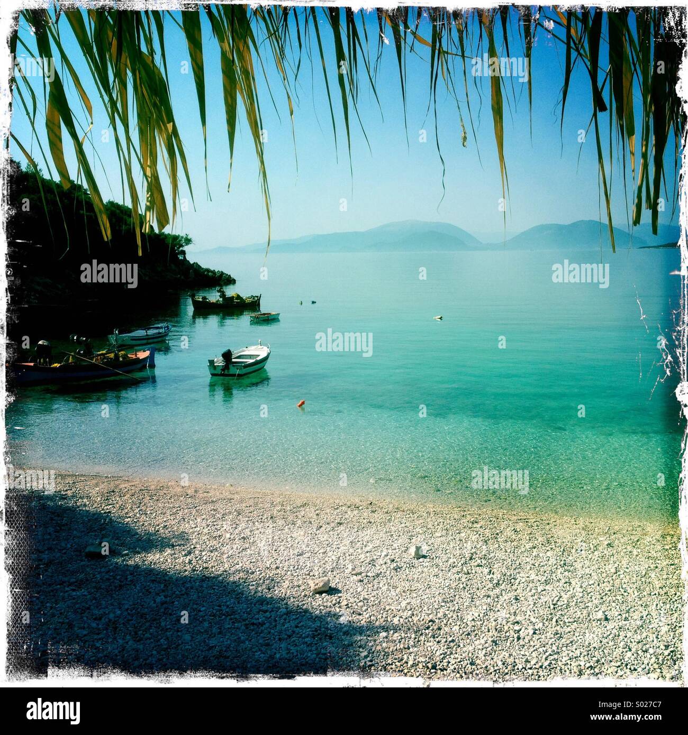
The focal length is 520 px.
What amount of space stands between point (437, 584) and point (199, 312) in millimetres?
54896

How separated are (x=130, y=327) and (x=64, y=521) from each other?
3981cm

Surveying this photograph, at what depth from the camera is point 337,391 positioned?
2414 cm

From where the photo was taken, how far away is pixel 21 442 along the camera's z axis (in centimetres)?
1531

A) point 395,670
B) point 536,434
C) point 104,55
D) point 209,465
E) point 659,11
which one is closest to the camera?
point 104,55

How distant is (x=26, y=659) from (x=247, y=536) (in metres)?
4.57

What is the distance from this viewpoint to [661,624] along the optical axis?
5.15 metres

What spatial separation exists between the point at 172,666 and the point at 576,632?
144 inches

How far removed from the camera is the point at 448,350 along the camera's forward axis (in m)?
36.3

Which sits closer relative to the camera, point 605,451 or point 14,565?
point 14,565

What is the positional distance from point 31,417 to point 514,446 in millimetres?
16248

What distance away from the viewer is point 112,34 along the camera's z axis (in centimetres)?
120

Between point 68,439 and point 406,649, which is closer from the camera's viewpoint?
point 406,649

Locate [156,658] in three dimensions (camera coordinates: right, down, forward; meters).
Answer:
(-1.58, 2.46, 4.44)

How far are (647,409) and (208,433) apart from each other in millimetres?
16470

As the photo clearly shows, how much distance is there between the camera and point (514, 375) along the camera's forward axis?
2744cm

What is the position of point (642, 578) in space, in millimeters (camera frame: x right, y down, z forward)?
(3524, 2492, 6203)

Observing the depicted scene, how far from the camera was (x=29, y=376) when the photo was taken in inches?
829

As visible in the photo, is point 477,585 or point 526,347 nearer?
point 477,585

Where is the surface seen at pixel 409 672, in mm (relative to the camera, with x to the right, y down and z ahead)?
(546, 2527, 4348)

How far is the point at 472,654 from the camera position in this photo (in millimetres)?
4570

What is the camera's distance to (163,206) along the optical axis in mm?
1257

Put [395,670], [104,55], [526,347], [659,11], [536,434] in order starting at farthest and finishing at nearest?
[526,347] → [536,434] → [395,670] → [659,11] → [104,55]
